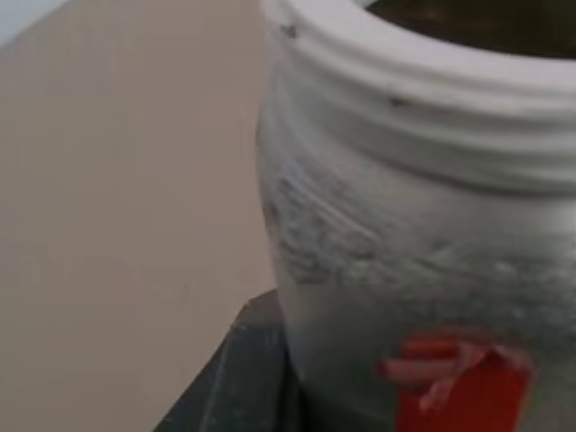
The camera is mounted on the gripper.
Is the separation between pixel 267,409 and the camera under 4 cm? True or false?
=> False
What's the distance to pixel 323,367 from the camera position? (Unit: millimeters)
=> Close to 65 mm.
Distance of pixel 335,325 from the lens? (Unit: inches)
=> Approximately 2.4 in.
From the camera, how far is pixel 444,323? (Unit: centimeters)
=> Approximately 5.5 cm.
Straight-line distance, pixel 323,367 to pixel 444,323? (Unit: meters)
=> About 0.014 m apart.
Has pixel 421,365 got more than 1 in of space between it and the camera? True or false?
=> True
